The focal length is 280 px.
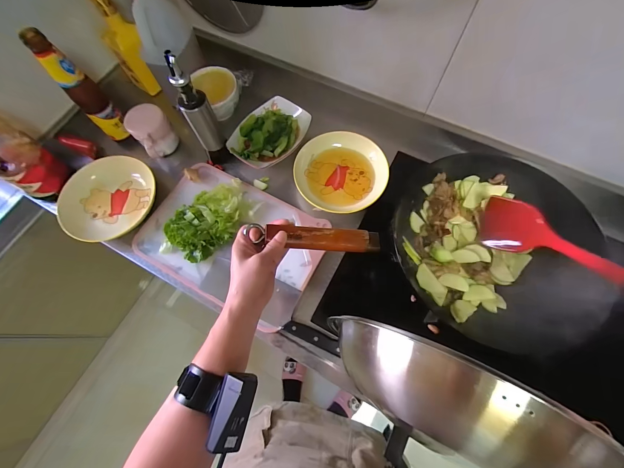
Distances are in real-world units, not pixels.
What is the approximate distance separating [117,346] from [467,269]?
1.51 metres

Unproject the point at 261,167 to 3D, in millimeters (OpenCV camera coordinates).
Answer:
(-111, -146, 603)

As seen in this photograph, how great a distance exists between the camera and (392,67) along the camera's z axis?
567 mm

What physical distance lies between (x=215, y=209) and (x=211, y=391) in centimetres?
36.5

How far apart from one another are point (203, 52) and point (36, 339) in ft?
4.15

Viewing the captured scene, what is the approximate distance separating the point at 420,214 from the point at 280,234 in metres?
0.28

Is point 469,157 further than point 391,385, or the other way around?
point 469,157

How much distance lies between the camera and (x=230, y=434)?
267mm

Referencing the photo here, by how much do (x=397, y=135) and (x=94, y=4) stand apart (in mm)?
756

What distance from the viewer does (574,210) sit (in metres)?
0.45

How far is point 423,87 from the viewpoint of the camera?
1.861 feet

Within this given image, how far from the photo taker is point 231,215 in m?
0.57

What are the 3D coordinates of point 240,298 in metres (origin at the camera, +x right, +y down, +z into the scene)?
(-0.083, 0.074, 0.320)

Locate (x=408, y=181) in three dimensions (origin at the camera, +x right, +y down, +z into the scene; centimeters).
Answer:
(23.3, -12.6, 66.3)

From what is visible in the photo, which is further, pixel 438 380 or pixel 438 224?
pixel 438 224

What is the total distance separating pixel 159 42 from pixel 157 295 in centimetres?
116.6

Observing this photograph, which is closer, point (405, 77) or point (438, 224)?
point (438, 224)

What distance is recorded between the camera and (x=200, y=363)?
12.05 inches

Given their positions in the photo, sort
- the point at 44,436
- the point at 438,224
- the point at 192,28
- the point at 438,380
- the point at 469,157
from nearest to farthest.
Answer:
1. the point at 438,380
2. the point at 438,224
3. the point at 469,157
4. the point at 192,28
5. the point at 44,436

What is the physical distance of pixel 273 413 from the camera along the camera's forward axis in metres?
0.57

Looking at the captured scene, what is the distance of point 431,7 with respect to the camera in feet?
1.52

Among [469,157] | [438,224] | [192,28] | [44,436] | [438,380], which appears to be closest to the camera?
[438,380]

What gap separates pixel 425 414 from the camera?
0.934 feet
